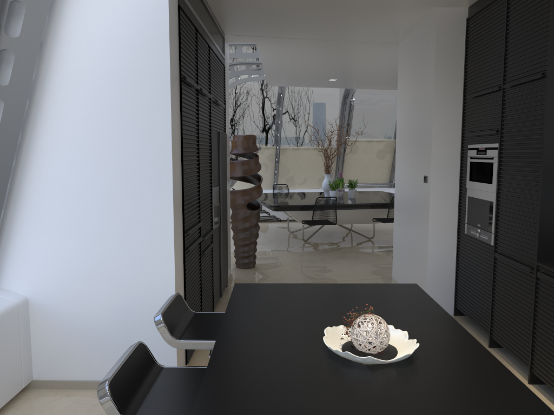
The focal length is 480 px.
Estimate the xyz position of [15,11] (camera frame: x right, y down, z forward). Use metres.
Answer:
(-1.61, -1.21, 2.96)

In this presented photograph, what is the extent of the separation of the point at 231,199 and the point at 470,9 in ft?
11.8

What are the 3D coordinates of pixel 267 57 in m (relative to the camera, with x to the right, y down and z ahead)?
(-0.13, -2.08, 6.61)

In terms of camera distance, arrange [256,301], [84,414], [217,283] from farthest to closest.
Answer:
[217,283] > [84,414] > [256,301]

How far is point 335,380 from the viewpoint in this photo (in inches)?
59.8

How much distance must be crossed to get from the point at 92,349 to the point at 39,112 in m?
1.58

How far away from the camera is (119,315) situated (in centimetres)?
316

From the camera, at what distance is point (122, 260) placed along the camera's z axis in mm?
3119

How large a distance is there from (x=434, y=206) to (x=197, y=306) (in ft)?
7.86

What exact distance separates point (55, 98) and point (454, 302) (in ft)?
12.7

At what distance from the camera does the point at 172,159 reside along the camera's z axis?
304cm

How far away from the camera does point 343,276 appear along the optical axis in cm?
619

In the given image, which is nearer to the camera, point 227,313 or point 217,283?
point 227,313

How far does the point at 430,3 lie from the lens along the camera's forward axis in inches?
168

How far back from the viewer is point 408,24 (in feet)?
16.3

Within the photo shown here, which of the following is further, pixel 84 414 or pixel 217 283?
pixel 217 283

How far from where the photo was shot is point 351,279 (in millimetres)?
6056

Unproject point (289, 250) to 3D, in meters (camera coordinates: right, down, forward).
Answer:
(0.21, 0.70, 7.86)

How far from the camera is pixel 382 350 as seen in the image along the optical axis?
174cm

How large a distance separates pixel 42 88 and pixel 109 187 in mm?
739

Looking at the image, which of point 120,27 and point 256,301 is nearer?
point 256,301

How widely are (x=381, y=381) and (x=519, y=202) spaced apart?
2.45 metres

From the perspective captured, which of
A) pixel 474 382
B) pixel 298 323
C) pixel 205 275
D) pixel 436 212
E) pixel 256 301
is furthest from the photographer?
pixel 436 212
